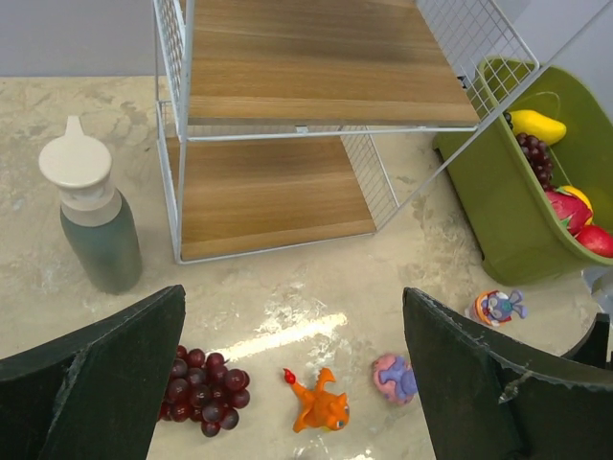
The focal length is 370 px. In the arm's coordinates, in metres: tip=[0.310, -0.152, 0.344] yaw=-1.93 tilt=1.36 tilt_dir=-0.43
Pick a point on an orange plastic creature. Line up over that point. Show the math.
Orange plastic creature: pixel (324, 409)
Spot straight below the gripper: (219, 384)
Gap right in the image ≈ 0.112 m
Gap up in the image ≈ -0.023 m
Image right, in the arm's axes = (cos(yaw), sin(yaw)) = (cos(-1.93), sin(-1.93)) = (-0.352, -0.936)
Image up, in the arm's axes = (-sin(yaw), cos(yaw)) = (0.936, -0.352)
Move = gap right × image right + gap up × image up = 0.112 × (-0.352, -0.936) + (-0.023) × (0.936, -0.352) = (-0.061, -0.097) m
Goal = tip + move = (0.310, -0.152) + (-0.061, -0.097) = (0.249, -0.249) m
Distance to move = √((-0.061)² + (-0.097)²) = 0.115 m
Lined up to begin with (within 0.02 m)? 0.115 ≥ 0.02, so no
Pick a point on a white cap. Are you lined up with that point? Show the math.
White cap: pixel (75, 162)
Spot straight below the gripper: (219, 384)
Gap right in the image ≈ -0.137 m
Gap up in the image ≈ 0.129 m
Image right, in the arm's axes = (cos(yaw), sin(yaw)) = (cos(-1.93), sin(-1.93)) = (-0.352, -0.936)
Image up, in the arm's axes = (-sin(yaw), cos(yaw)) = (0.936, -0.352)
Move = gap right × image right + gap up × image up = -0.137 × (-0.352, -0.936) + 0.129 × (0.936, -0.352) = (0.169, 0.083) m
Goal = tip + move = (0.310, -0.152) + (0.169, 0.083) = (0.479, -0.069) m
Distance to move = √(0.169² + 0.083²) = 0.188 m
Lined up (within 0.02 m)? 0.188 ≥ 0.02, so no
